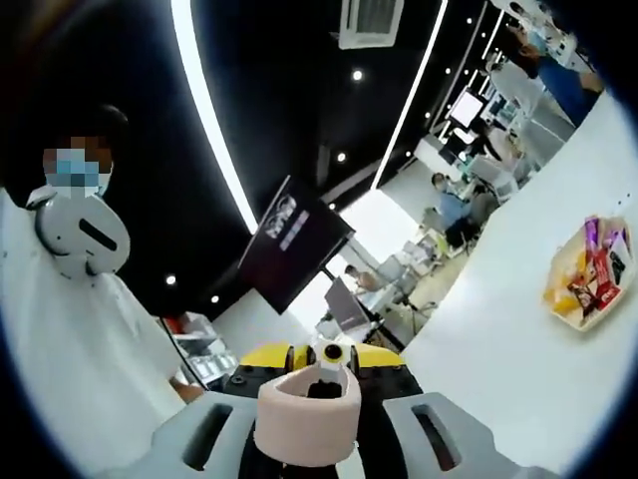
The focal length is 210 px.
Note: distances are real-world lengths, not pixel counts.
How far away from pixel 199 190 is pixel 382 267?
2.706 m

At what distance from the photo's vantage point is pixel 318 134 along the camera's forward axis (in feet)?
9.251

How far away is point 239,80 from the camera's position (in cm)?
141.1

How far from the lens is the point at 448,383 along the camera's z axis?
0.940ft

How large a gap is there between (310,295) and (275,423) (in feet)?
15.146

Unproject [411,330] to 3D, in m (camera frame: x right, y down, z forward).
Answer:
(1.139, 1.080, 2.404)

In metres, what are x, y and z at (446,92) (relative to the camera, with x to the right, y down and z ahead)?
(3.308, -4.153, 3.784)

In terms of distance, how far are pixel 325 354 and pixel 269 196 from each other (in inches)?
127.50

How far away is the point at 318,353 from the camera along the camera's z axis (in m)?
0.238

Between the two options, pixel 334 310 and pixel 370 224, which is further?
pixel 370 224

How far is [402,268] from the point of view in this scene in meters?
2.788

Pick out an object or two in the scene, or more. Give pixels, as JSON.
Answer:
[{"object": "thick pale pink ring", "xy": [307, 418]}, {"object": "white table", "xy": [499, 369]}]

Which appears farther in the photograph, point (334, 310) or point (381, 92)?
point (381, 92)

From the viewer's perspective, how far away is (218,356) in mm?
2239

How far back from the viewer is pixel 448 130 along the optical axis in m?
5.102

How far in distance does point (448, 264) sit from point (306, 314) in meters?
3.075

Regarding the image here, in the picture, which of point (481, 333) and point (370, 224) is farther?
point (370, 224)

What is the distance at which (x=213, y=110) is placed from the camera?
3.883ft
